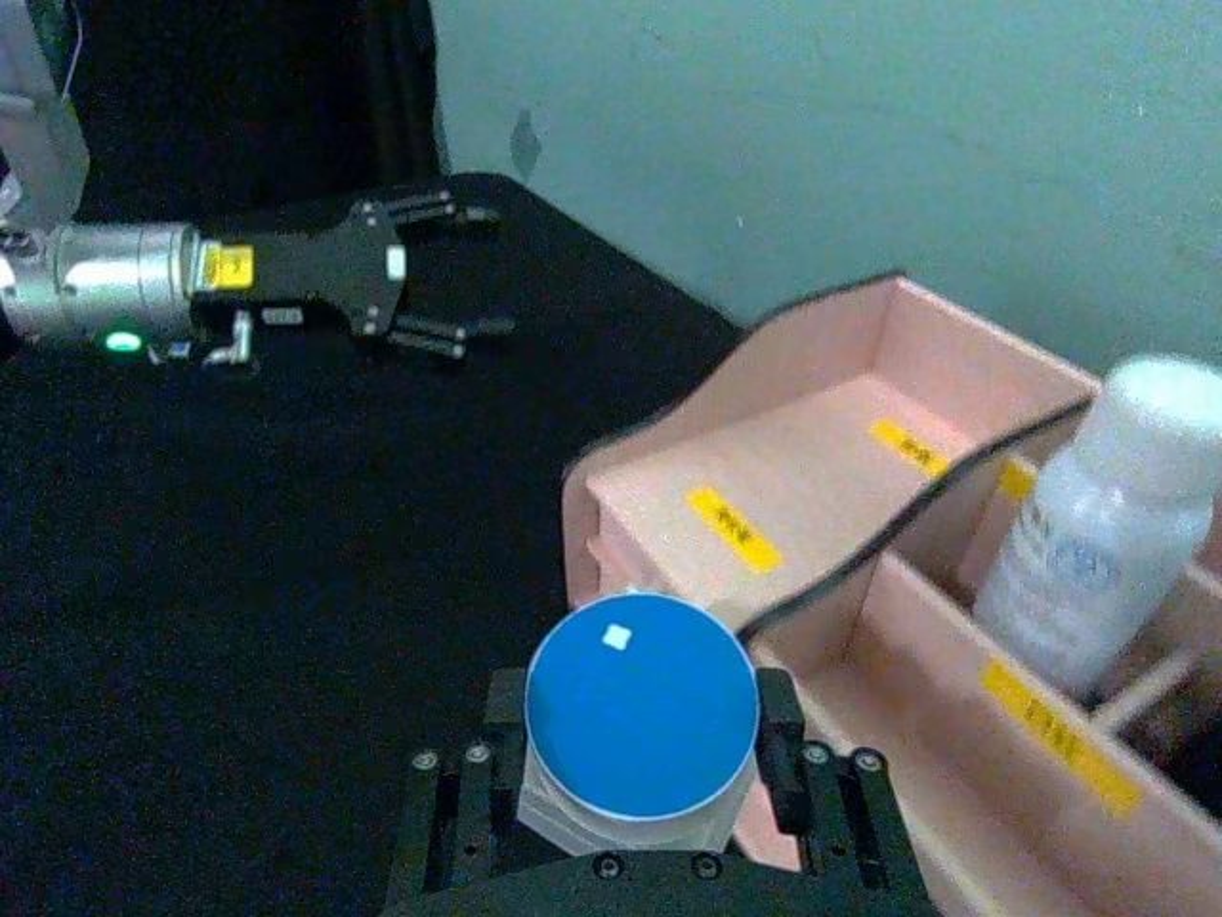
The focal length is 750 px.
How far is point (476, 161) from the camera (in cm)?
91.8
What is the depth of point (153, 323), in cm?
34.7
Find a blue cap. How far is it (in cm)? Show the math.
Location: (640, 711)
Opposite edges: (526, 706), (757, 706)
Size in the image = 757 - 526 = 231 px
Physical size ≈ 4.6 cm
Depth = focal length · physical size / size in the image = 750 · 4.6 / 231 = 14.9 cm
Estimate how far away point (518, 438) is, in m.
0.484
